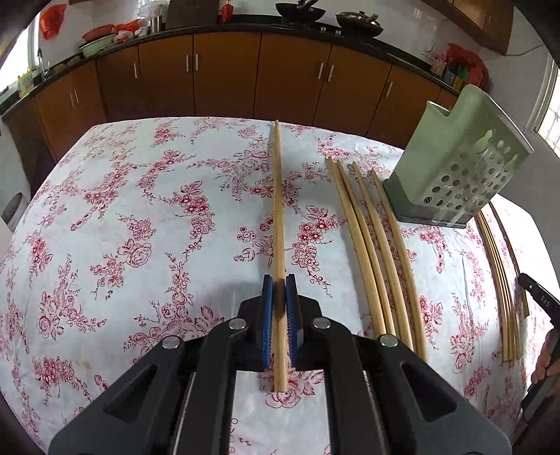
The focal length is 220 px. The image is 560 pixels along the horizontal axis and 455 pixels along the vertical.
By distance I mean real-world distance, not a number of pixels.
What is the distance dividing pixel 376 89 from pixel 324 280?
4.425 feet

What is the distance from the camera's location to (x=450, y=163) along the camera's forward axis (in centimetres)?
12.5

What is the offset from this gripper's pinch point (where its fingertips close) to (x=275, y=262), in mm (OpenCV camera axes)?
(-3, -12, 7)

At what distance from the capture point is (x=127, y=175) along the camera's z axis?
0.169 meters

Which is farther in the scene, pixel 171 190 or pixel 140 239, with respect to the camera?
pixel 171 190

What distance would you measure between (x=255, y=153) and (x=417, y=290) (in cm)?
19.1

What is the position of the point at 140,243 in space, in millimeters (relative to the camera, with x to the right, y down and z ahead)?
(-100, 12, 132)

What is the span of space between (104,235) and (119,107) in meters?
1.592

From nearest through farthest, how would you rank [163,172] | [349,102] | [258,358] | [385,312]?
[258,358] < [385,312] < [163,172] < [349,102]

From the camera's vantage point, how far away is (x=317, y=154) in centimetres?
21.8

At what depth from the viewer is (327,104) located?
3.733 feet

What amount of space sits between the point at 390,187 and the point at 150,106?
151.6 cm

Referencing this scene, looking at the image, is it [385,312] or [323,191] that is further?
[323,191]

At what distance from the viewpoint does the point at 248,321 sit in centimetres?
8.3

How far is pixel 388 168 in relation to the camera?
230 millimetres

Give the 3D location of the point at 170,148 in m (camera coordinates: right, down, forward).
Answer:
(-0.116, -0.084, 0.198)

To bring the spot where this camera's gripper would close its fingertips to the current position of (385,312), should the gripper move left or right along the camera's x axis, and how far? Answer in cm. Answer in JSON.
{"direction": "right", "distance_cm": 7.1}

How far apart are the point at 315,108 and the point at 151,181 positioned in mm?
1255

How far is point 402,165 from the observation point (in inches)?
7.01

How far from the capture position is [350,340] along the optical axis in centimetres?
6.7

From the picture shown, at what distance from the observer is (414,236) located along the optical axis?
17.6 cm

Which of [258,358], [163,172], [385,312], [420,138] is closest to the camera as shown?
[258,358]

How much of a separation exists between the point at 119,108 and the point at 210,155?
1.560 metres

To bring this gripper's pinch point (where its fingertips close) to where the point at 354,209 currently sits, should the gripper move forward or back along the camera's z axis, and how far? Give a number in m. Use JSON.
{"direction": "forward", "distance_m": 0.048}

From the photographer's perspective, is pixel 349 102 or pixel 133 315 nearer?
pixel 133 315

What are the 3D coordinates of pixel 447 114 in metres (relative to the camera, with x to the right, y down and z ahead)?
(0.134, -0.090, 0.115)

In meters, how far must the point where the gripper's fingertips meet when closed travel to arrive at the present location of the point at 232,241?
0.043
